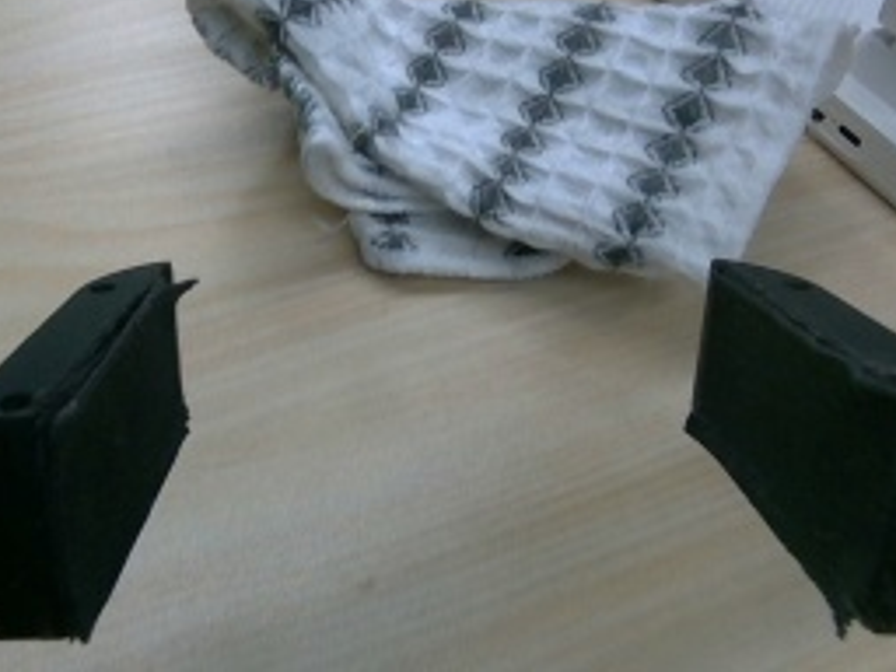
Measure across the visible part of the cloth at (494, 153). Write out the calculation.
Real span: about 7.6 cm
Edge pixels: (475, 275), (520, 2)
Apparent span = sqrt((520 - 475)^2 + (275 - 2)^2) = 277 px
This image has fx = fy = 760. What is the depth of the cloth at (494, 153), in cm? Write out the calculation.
Depth = focal length * real span / apparent span = 760 * 7.6 / 277 = 20.9 cm
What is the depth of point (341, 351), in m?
0.181
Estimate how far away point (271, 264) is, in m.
0.195
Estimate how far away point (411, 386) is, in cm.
17.6
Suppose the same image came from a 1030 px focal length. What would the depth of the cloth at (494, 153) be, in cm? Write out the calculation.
Depth = focal length * real span / apparent span = 1030 * 7.6 / 277 = 28.3 cm
